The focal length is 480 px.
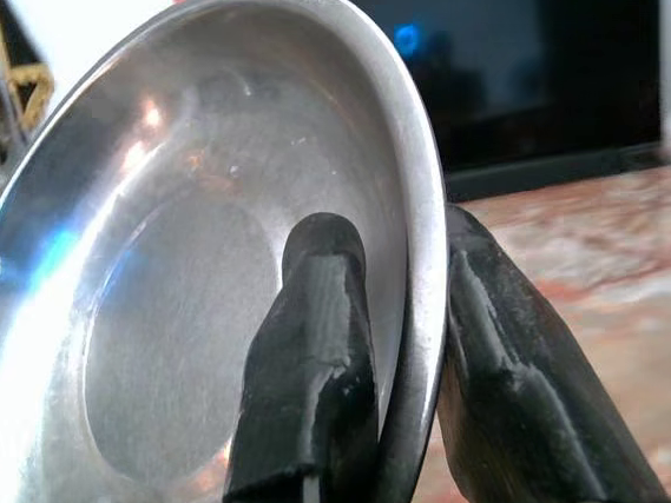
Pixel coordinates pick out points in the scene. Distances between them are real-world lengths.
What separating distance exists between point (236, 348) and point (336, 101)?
0.228 feet

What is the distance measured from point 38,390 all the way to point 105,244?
5.6cm

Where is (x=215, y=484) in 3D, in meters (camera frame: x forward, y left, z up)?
(0.120, 0.030, -0.059)

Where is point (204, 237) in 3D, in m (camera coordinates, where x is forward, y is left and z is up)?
(0.151, 0.041, 0.004)

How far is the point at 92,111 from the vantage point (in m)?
0.170

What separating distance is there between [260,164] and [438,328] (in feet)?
0.307

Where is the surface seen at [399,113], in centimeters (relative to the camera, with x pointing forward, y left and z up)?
(8.1, -1.1, 2.4)

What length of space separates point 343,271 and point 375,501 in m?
0.031

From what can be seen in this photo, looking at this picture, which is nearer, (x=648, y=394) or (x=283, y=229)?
(x=283, y=229)

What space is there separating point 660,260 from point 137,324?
498 mm

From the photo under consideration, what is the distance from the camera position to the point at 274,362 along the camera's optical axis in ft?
0.202

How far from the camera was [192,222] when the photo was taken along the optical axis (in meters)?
0.157

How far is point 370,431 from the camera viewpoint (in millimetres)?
63

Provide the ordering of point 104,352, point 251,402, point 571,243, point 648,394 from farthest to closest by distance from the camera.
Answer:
point 571,243, point 648,394, point 104,352, point 251,402

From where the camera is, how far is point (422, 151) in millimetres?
76

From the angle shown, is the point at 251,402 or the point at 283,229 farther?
the point at 283,229

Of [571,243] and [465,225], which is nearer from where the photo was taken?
[465,225]

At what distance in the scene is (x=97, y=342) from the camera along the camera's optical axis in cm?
16.6

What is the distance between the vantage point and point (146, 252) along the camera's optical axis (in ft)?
0.547

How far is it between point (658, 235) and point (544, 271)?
13.9 centimetres

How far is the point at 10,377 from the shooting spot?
16.9 cm

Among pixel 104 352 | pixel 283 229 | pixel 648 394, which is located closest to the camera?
pixel 283 229

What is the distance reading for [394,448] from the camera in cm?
6.3
